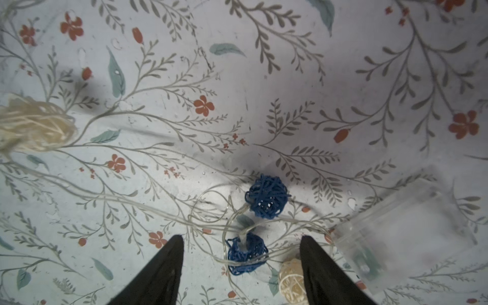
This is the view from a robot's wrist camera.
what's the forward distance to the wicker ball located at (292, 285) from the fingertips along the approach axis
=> 0.024 m
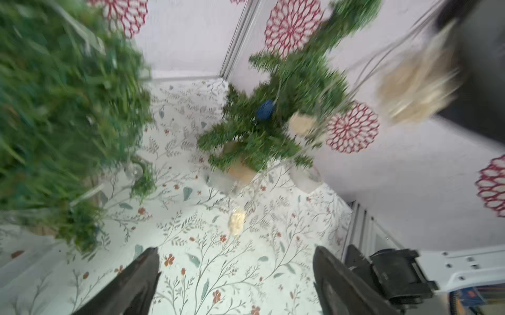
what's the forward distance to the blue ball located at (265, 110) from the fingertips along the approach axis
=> 0.236 m
